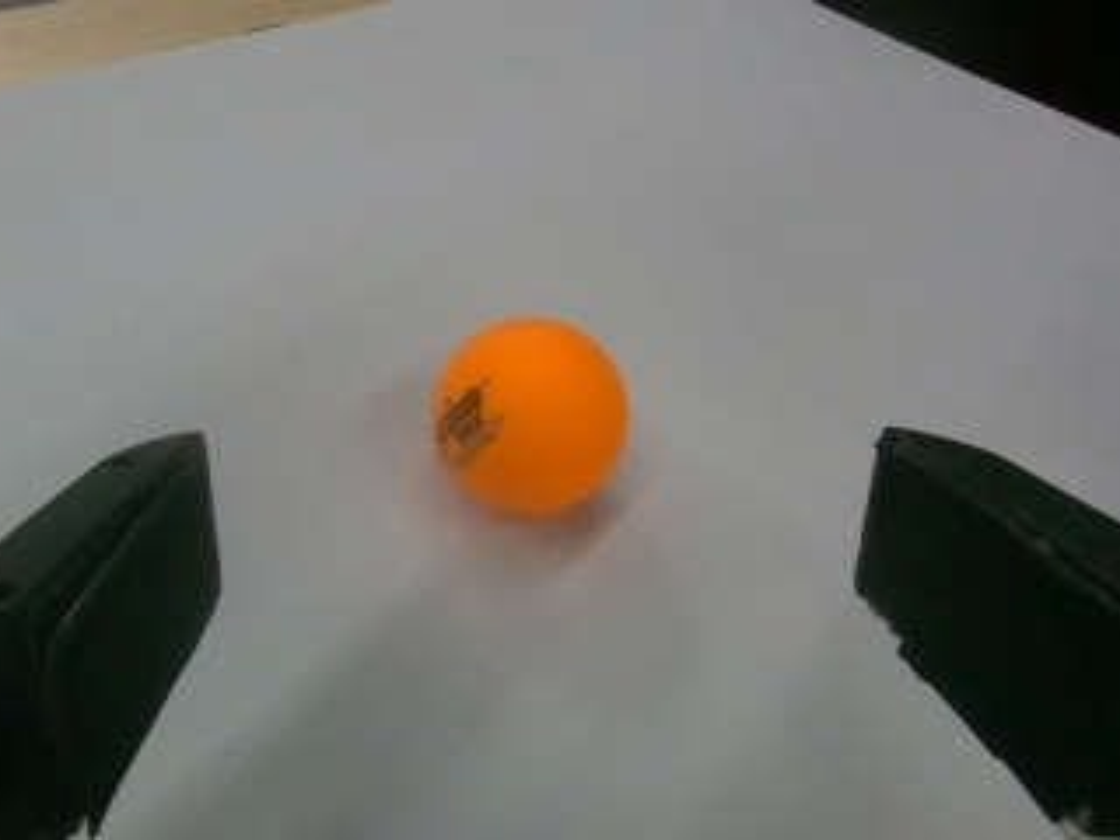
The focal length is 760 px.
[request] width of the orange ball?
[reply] 0.038 meters
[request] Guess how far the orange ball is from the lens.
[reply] 0.138 meters
